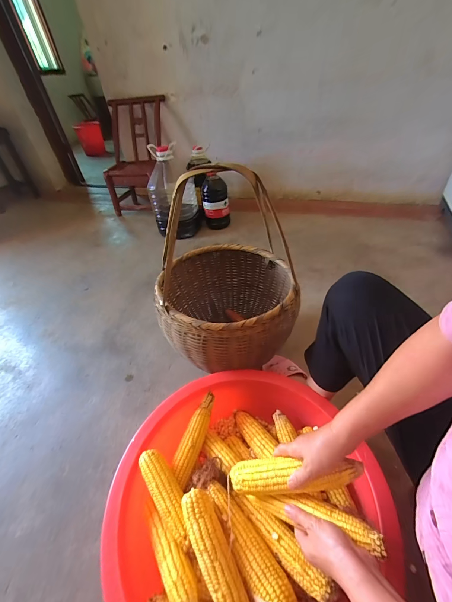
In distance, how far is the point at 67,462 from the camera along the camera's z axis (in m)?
0.694

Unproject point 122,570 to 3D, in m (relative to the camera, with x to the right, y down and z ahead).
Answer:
(-0.174, 0.453, 0.441)

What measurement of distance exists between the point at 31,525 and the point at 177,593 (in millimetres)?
424

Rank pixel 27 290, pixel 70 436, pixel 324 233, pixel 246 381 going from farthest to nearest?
pixel 324 233, pixel 27 290, pixel 70 436, pixel 246 381

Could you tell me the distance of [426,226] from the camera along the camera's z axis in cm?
141.9

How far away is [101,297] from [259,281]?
742 millimetres

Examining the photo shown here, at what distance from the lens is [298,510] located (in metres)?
0.398

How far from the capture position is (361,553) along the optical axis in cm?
32.7

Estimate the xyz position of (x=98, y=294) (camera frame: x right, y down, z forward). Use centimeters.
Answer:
(-59.4, -3.0, 122.0)

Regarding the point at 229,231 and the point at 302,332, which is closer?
the point at 302,332

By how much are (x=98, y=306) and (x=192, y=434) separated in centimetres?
78.5

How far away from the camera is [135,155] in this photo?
70.57 inches

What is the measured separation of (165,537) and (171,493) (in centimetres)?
6.7

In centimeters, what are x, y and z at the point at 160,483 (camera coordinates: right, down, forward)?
(-12.9, 36.0, 51.6)

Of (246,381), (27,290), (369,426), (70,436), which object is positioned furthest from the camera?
(27,290)

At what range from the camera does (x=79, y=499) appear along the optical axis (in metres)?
0.632

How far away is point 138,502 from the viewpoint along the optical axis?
1.727 feet

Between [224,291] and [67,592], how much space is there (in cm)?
84.2

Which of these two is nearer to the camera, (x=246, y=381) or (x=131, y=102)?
(x=246, y=381)

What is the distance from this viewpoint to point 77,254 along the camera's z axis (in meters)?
1.509

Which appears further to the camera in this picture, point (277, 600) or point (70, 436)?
point (70, 436)

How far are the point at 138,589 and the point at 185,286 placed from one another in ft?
2.390

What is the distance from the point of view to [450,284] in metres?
1.021
